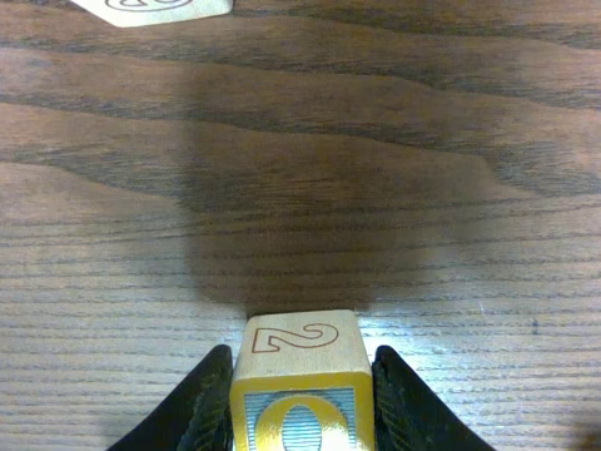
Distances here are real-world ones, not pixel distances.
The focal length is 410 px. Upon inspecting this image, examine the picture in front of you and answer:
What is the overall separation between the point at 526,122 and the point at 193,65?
0.083m

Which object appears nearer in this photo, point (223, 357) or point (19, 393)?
point (223, 357)

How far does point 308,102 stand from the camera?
0.100 metres

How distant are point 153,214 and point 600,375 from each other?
131mm

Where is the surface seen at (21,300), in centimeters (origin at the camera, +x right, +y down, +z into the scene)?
(-7.9, 2.1, 11.3)

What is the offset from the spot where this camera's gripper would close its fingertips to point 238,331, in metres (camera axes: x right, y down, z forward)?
(-0.016, -0.004, 0.018)

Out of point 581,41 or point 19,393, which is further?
point 19,393

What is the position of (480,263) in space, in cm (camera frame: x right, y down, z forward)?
(4.7, 1.0, 10.7)

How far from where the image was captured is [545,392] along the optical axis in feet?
0.376

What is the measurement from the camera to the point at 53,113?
0.102 meters

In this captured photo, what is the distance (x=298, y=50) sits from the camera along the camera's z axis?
9.8 centimetres

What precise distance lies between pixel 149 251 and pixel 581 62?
118 millimetres

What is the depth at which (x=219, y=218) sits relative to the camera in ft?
0.351

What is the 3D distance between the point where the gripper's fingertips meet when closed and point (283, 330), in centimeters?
0.9

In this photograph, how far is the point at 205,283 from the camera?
0.363 feet

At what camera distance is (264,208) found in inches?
4.17

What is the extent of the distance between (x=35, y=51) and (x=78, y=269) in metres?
0.057

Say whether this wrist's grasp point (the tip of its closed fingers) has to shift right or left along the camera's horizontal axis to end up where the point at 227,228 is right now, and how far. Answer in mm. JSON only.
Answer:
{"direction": "left", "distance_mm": 18}

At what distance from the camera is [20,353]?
116 millimetres

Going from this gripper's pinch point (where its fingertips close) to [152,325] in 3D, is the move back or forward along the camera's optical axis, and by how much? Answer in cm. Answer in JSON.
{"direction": "forward", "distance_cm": 1.8}

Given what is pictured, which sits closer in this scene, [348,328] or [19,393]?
[348,328]

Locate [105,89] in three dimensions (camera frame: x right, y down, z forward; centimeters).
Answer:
(-4.9, -3.4, 10.1)

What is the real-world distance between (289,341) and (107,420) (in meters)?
0.071

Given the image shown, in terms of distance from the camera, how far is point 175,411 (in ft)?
0.210

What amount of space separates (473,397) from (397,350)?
2.7cm
